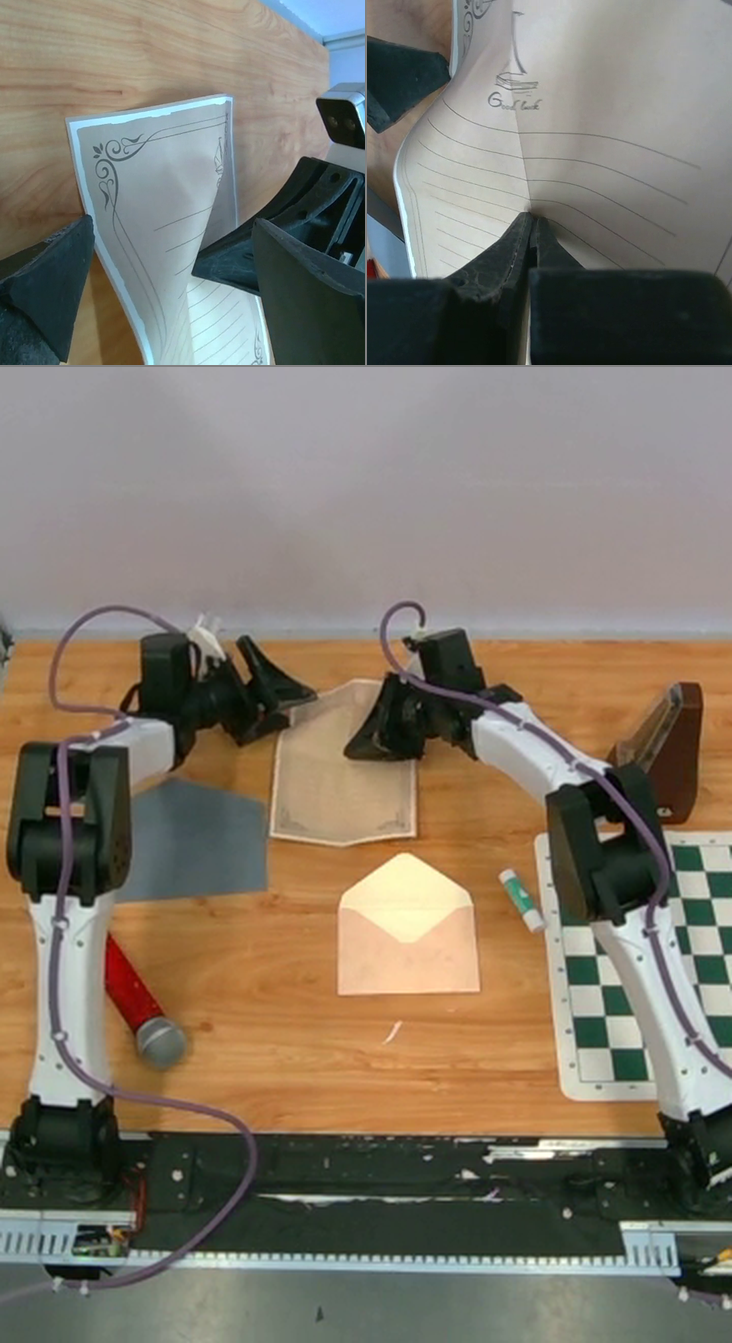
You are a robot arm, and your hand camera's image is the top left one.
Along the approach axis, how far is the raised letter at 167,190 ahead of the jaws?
3.8 cm.
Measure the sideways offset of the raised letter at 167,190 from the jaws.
Left: 0.3 cm.
